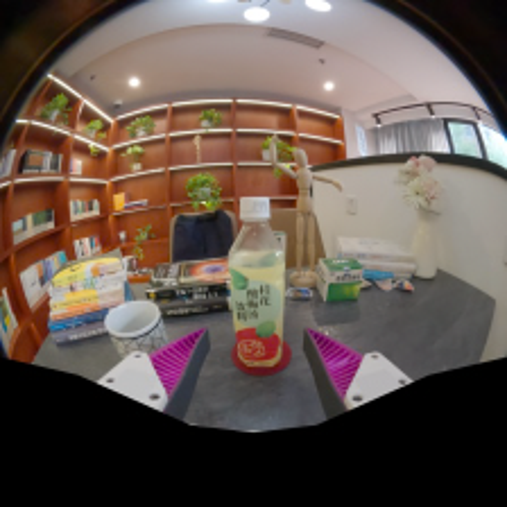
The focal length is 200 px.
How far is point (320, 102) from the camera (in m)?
2.095
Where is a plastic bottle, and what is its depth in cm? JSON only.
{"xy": [256, 256], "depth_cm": 18.1}
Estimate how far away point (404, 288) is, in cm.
39.0
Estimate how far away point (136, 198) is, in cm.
210.7
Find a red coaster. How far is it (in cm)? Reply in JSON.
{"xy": [286, 351], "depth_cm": 26.0}
